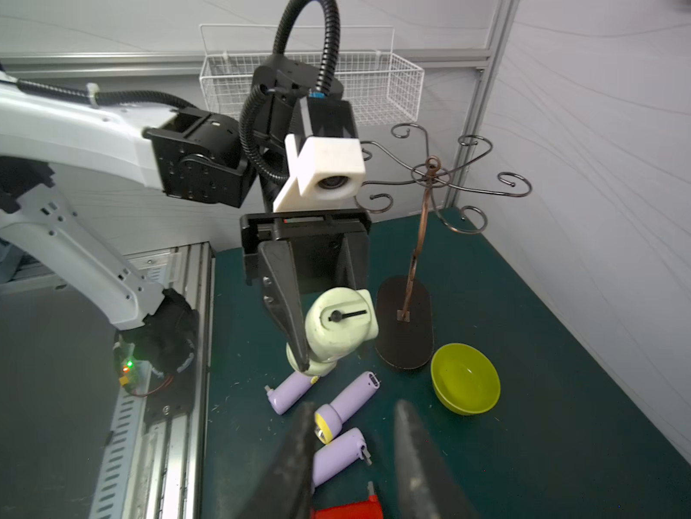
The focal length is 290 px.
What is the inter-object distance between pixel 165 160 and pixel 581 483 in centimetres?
68.8

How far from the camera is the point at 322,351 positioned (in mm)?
165

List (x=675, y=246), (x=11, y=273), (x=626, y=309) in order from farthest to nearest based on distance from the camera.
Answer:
(x=11, y=273) → (x=626, y=309) → (x=675, y=246)

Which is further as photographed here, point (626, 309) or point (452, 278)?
point (452, 278)

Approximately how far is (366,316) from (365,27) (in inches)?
25.26

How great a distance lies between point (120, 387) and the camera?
50.3 cm

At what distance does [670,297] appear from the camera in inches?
17.92

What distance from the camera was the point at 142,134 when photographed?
0.828 feet

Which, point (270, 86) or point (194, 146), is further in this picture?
point (194, 146)

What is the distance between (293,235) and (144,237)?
685mm

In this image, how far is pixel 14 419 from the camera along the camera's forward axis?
0.46 m

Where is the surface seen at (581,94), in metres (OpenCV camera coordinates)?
(0.448, -0.292, 0.534)

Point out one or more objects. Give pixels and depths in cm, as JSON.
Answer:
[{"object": "plug", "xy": [341, 315], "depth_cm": 16.5}]

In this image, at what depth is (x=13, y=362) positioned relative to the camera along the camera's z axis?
1.714ft

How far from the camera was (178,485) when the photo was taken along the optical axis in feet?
1.37

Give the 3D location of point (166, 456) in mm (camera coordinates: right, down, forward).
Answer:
(-264, 271, 441)

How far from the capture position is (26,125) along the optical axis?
0.25 m

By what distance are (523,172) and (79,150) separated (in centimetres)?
79.1
